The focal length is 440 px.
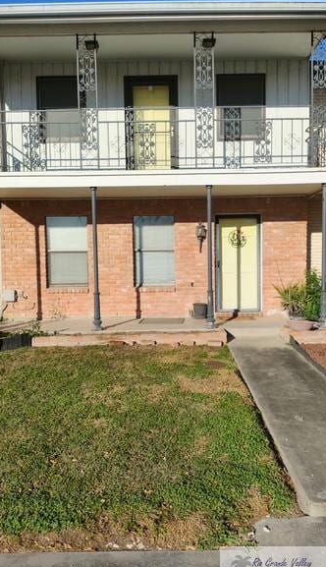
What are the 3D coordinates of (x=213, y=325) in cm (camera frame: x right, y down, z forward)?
(97, 81, 857)

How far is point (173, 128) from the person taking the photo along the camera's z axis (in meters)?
10.1

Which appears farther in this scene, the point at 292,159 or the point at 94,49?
the point at 292,159

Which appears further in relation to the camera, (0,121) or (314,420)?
(0,121)

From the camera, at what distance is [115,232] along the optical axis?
10.2 metres

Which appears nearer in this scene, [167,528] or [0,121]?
[167,528]

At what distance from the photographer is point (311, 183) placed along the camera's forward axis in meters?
8.75

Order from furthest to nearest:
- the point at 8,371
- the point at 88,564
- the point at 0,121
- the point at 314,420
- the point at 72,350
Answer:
the point at 0,121 → the point at 72,350 → the point at 8,371 → the point at 314,420 → the point at 88,564

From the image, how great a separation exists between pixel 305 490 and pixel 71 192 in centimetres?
783

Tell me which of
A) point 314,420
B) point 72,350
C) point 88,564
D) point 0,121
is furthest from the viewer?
point 0,121

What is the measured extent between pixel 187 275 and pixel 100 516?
24.7ft

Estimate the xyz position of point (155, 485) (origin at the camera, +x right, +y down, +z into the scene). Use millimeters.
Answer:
(-57, 1557, 3411)

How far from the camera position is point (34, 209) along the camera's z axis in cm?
1020

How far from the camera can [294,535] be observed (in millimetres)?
2880

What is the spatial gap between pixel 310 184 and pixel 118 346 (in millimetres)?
4915

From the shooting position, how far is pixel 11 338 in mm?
8052

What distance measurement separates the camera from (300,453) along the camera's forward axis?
3.84m

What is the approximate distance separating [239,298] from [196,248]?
61.3 inches

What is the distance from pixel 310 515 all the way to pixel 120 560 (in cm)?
135

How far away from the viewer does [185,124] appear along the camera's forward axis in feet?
32.7

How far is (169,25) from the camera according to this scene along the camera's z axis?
835cm

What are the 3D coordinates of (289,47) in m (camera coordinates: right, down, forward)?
(2.66, -4.96, 9.46)

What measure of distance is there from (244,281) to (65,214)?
4467 mm
